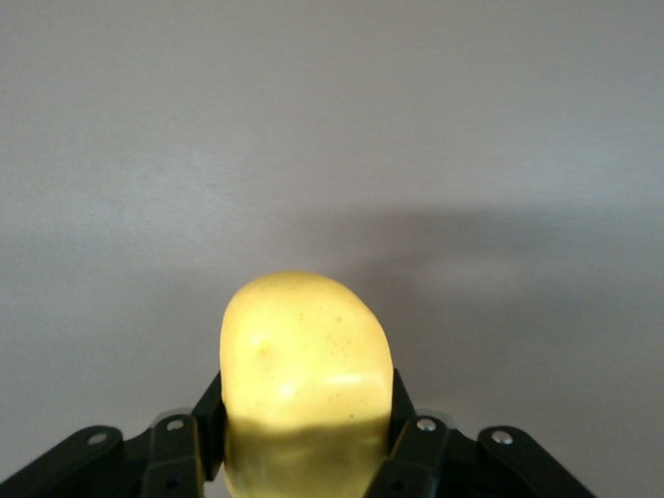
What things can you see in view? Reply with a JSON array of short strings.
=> ["smooth yellow potato-like object", "two black gripper fingers with screws", "plain grey surface"]
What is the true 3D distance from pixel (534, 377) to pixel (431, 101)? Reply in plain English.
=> Roughly 18.6 centimeters.
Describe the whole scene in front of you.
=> A smooth, rounded yellow object that looks like a potato sits between my two black gripper fingers at the bottom of the view. Its upper part is brightly lit and its lower part is in shadow. Behind it is a plain grey surface with soft shadows and no other objects on it.
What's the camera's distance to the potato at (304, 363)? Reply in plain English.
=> Its depth is about 11.6 centimeters.
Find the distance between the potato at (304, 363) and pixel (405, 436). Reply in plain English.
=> It's about 3.4 centimeters.
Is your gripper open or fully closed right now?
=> Partly open, around an object
